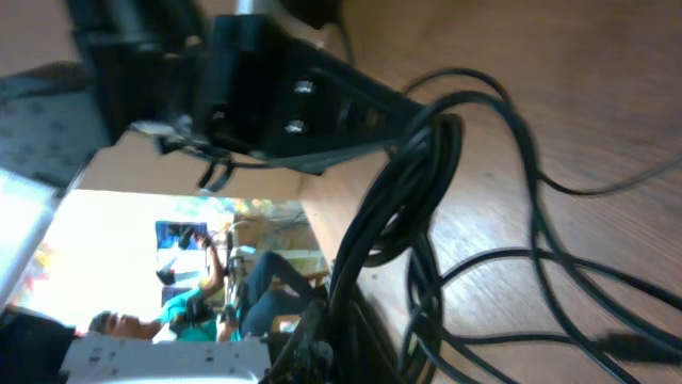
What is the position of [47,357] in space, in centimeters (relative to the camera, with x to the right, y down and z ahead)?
(-26.4, 15.1, 31.2)

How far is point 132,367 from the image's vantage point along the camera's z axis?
1.084 ft

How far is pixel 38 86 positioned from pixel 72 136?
2.9 cm

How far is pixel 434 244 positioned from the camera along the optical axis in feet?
1.26

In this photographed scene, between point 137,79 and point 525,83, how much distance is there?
0.938 feet

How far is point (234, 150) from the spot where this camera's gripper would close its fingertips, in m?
0.12

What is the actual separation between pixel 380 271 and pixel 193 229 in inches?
87.49

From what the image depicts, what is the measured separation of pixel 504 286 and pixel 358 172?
327mm

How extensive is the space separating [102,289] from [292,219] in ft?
4.68

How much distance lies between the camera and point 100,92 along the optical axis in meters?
0.19

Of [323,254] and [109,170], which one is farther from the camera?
[109,170]

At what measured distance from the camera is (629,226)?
0.691ft

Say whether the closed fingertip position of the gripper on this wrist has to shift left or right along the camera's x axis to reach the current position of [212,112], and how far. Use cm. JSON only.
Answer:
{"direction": "left", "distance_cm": 6.1}

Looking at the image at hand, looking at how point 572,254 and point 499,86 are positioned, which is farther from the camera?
point 499,86

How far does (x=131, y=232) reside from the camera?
2.41 metres

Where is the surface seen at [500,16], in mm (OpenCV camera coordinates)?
(148, -160, 313)

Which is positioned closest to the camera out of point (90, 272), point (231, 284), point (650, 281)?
point (650, 281)

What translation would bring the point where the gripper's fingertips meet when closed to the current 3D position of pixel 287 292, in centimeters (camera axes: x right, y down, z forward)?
(-26.6, 49.4, 171.3)

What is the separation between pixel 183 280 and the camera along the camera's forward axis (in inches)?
86.76

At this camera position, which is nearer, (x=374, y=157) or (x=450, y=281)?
(x=450, y=281)

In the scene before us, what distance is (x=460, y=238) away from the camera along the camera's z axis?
1.137 ft

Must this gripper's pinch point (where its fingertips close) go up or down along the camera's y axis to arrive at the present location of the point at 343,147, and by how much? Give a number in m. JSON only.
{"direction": "up", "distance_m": 0.057}

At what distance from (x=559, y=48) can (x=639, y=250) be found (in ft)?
0.50

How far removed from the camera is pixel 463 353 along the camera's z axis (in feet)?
1.07

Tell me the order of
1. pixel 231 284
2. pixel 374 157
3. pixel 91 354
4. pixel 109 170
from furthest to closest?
pixel 231 284 → pixel 109 170 → pixel 374 157 → pixel 91 354

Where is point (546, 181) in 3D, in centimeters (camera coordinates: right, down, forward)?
(15.9, -0.7, 26.3)

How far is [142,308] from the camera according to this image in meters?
2.51
